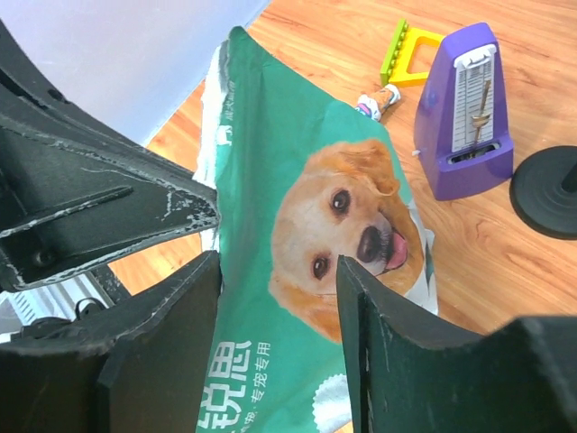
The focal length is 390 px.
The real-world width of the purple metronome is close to 9.9cm.
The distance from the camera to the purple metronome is 41.4cm.
